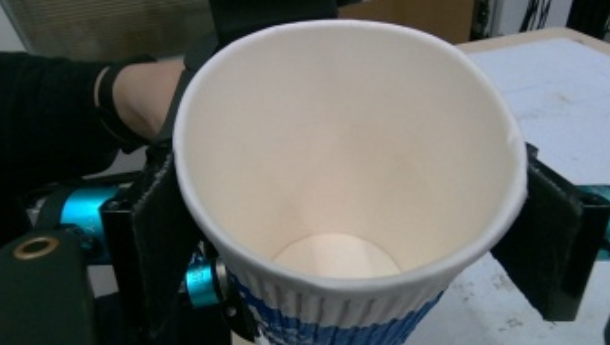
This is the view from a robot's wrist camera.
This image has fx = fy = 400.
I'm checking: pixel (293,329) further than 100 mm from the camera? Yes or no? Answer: No.
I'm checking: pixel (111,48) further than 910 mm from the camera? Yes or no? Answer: Yes.
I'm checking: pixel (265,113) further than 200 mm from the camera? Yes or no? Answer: No.
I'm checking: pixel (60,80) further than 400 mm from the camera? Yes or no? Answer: No.
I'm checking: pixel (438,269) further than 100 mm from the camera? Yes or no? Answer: No.
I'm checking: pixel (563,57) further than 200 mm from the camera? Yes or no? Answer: Yes.
